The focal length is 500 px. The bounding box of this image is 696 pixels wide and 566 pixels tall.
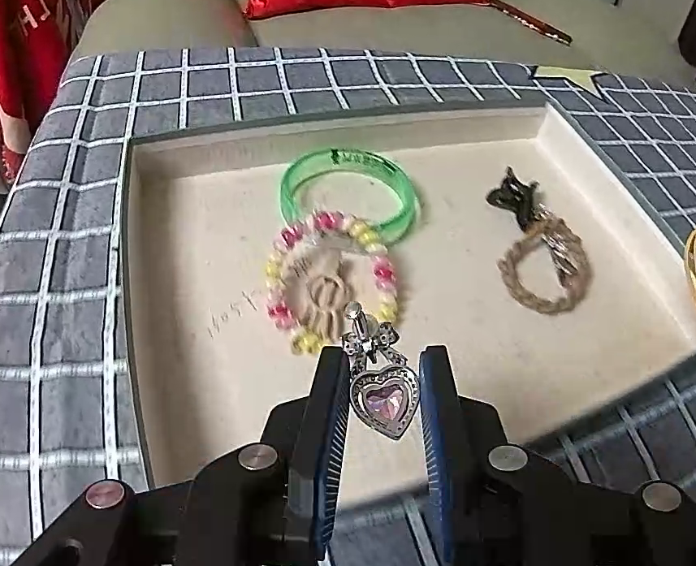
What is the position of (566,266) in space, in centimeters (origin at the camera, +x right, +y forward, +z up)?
(12.4, 26.6, 0.8)

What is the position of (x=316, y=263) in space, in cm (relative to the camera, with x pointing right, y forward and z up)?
(-1.5, 24.4, 0.9)

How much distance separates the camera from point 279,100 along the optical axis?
1.149 feet

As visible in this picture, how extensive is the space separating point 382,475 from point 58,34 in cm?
75.6

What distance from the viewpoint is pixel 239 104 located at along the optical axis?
0.343 m

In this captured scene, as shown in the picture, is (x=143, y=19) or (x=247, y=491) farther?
(x=143, y=19)

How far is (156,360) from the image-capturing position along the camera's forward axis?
209mm

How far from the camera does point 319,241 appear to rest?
0.245m

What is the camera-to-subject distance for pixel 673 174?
0.356 m

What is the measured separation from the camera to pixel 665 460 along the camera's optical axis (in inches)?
7.93

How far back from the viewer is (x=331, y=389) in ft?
0.336

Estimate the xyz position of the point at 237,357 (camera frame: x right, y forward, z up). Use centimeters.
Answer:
(-4.9, 21.7, -3.3)

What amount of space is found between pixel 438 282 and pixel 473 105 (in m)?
0.139

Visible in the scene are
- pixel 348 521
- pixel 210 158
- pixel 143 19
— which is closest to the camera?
pixel 348 521

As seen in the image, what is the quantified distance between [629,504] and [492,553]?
0.024 meters

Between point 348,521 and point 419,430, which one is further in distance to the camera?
point 419,430

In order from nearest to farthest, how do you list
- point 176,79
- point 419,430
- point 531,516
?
point 531,516 → point 419,430 → point 176,79

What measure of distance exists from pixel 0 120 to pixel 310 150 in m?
0.646

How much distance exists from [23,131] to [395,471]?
2.466 ft

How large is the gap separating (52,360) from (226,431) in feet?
0.307

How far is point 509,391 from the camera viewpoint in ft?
0.721

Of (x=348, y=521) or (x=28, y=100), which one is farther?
(x=28, y=100)

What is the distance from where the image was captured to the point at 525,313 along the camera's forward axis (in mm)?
248
